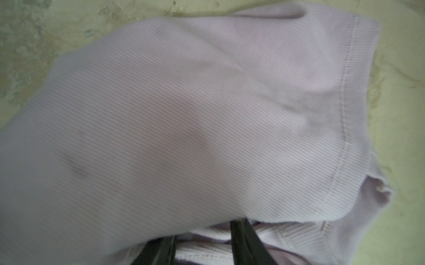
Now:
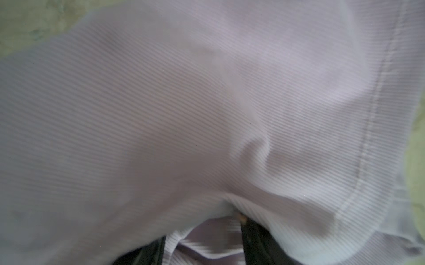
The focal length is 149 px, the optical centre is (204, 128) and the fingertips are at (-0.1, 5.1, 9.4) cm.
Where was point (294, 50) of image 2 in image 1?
[283, 56]
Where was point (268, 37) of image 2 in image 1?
[265, 46]
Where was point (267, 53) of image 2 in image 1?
[265, 58]
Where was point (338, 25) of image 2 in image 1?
[311, 40]
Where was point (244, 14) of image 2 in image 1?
[249, 31]
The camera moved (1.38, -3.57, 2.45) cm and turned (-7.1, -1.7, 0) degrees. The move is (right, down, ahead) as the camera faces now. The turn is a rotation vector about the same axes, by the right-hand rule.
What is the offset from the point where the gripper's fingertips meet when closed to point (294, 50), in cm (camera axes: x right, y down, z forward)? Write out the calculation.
In image 1: (283, 56)
Lens distortion: small, but non-square pixels can throw off triangulation
Depth by eye ≈ 8.3 cm
Right of the camera ≈ 5.0 cm
Down from the camera ≈ -4.1 cm
From the fingertips = (right, down, depth) - fingertips = (5.0, -4.1, 8.3) - (-0.1, 5.1, 9.4) = (5.1, -9.2, -1.1) cm
Would the fingertips close on that exact spot? no
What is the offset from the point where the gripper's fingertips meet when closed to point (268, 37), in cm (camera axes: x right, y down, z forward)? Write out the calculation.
In image 1: (265, 46)
Lens distortion: small, but non-square pixels can throw off triangulation
Depth by eye ≈ 8.3 cm
Right of the camera ≈ 3.6 cm
Down from the camera ≈ -4.8 cm
From the fingertips = (right, down, depth) - fingertips = (3.6, -4.8, 8.3) - (-0.1, 5.1, 9.4) = (3.7, -9.9, -1.1) cm
Would the fingertips close on that exact spot? no
